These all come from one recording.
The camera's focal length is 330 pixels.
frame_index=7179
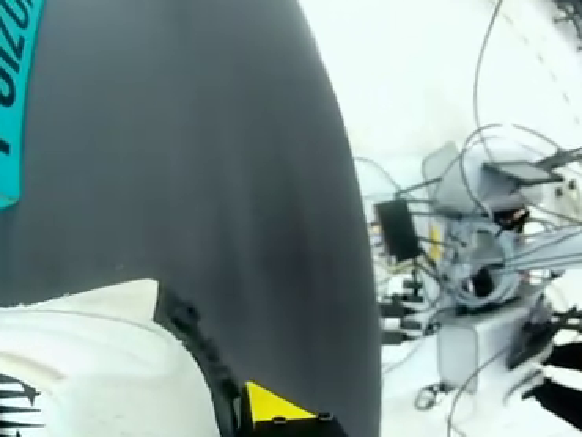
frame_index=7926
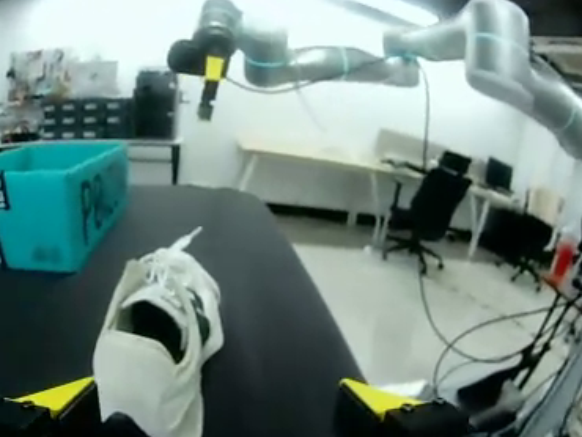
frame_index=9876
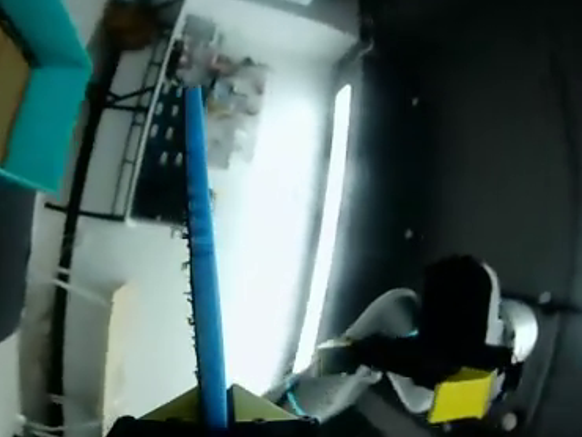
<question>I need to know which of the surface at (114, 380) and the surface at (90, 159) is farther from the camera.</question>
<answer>the surface at (90, 159)</answer>
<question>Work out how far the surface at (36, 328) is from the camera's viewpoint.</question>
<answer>210.7 cm</answer>
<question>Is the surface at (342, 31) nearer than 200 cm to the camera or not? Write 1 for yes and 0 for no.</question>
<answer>0</answer>
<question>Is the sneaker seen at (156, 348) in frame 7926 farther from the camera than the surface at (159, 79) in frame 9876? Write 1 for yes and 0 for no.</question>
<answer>0</answer>
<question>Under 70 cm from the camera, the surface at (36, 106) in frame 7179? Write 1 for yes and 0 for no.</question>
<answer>1</answer>
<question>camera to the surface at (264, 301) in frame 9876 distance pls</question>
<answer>311.7 cm</answer>
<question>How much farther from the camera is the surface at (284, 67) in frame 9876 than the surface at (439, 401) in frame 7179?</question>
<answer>244.7 cm</answer>
